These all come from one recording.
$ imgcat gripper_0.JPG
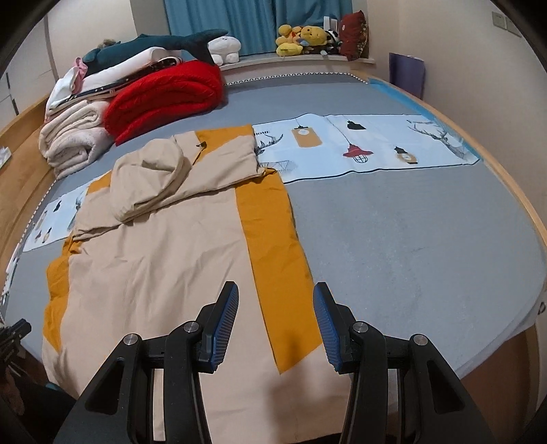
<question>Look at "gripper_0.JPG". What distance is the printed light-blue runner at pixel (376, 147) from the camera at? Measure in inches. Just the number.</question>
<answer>17.8</answer>
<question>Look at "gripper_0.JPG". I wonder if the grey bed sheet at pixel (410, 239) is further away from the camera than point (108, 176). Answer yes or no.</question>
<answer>no</answer>
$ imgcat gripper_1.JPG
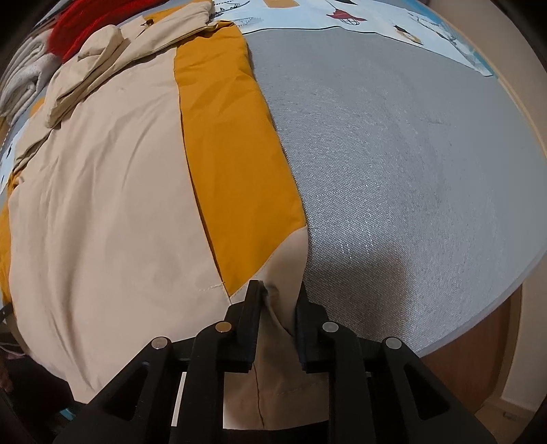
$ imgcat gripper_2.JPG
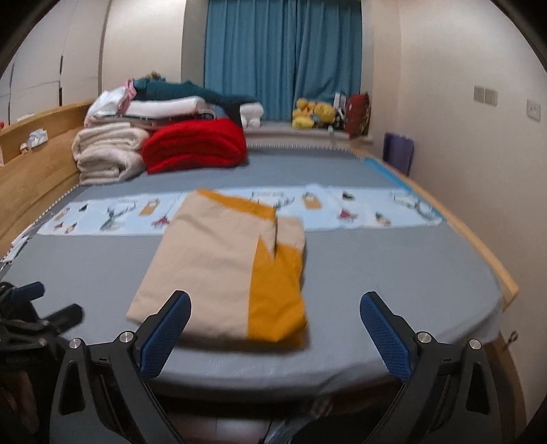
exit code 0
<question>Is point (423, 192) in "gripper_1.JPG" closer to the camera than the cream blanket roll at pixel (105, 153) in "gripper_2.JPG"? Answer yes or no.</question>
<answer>yes</answer>
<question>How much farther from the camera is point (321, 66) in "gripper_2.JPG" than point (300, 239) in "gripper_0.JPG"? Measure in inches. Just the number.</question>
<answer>55.4</answer>
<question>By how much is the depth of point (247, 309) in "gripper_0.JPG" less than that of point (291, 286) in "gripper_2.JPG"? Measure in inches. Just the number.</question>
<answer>3.7</answer>
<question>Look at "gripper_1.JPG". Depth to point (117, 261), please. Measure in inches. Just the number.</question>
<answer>5.0</answer>
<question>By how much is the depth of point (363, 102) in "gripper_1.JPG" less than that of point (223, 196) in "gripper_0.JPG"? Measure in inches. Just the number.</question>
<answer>9.2</answer>
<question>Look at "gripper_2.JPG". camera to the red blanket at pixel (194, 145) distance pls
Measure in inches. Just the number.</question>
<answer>37.7</answer>
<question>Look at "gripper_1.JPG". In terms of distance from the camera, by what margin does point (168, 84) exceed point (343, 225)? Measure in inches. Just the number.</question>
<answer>1.0</answer>
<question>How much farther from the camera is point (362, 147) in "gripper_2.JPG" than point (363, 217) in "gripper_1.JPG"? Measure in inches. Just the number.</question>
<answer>54.4</answer>
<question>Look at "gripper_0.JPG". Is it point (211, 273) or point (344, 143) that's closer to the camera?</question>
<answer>point (211, 273)</answer>
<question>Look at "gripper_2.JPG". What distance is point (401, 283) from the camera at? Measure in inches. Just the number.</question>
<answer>16.6</answer>
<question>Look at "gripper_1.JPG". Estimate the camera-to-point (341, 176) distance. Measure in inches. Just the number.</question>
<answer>5.6</answer>
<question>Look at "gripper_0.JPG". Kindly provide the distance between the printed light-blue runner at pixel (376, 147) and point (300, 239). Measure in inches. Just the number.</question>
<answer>13.4</answer>
